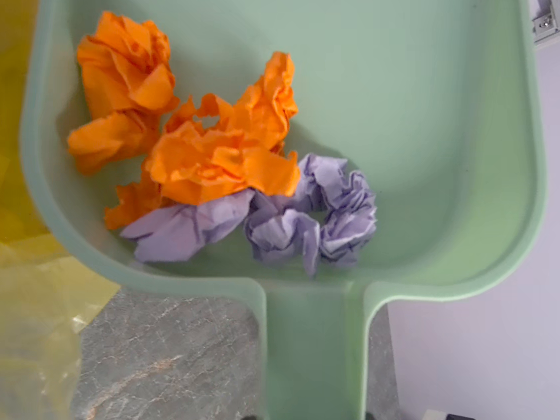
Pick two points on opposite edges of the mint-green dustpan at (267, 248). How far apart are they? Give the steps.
True size: about 11.7 cm
Edge pixels: (66, 248), (530, 248)
Size in the image = 530 - 66 = 464 px
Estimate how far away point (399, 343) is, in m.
0.802
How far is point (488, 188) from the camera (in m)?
0.120
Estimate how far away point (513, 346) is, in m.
0.671
